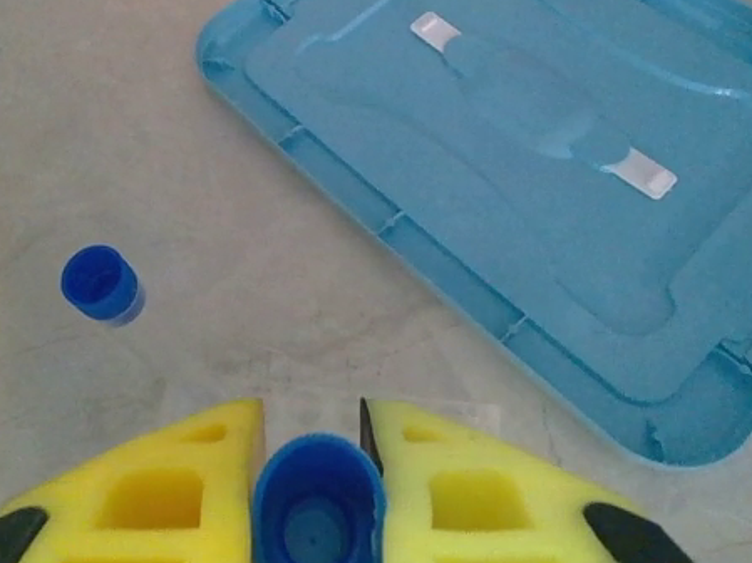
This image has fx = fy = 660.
1. Which way must the blue cap at (99, 285) move to be centred horizontally in the photo, right or left?
right
2. Is the blue cap at (99, 285) wider than a width of 3.2 cm? Reply YES or NO.
NO
